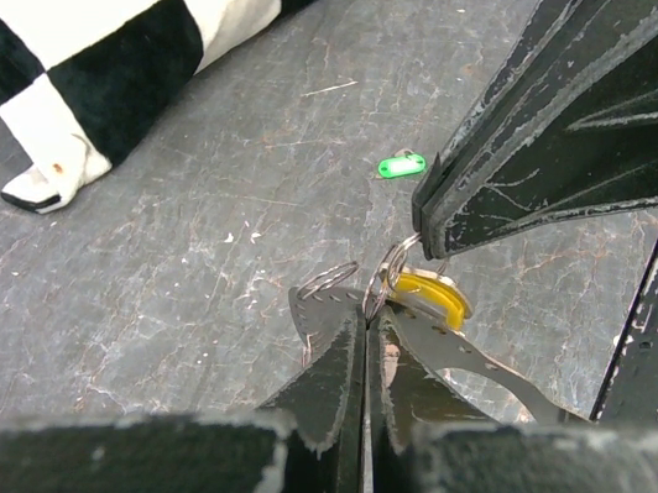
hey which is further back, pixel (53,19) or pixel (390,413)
pixel (53,19)

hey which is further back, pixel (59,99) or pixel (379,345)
pixel (59,99)

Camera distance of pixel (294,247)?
506 mm

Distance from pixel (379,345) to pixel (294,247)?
399 mm

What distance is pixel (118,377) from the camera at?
449 mm

